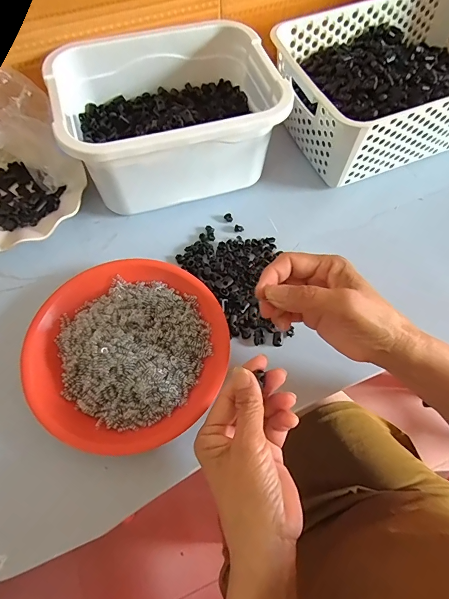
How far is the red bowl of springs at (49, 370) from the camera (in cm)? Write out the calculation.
Edge pixels: (20, 355), (230, 353)
Physical span ≈ 21.0 cm
Apparent span = sqrt((230 - 20)^2 + (355 - 353)^2) = 210 px
Focal length ≈ 360 px
Depth = focal length * physical span / apparent span = 360 * 21.0 / 210 = 36.0 cm
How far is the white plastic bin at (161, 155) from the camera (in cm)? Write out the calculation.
Edge pixels: (55, 137), (294, 93)
Physical span ≈ 30.2 cm
Apparent span = sqrt((294 - 55)^2 + (137 - 93)^2) = 243 px
Depth = focal length * physical span / apparent span = 360 * 30.2 / 243 = 44.7 cm
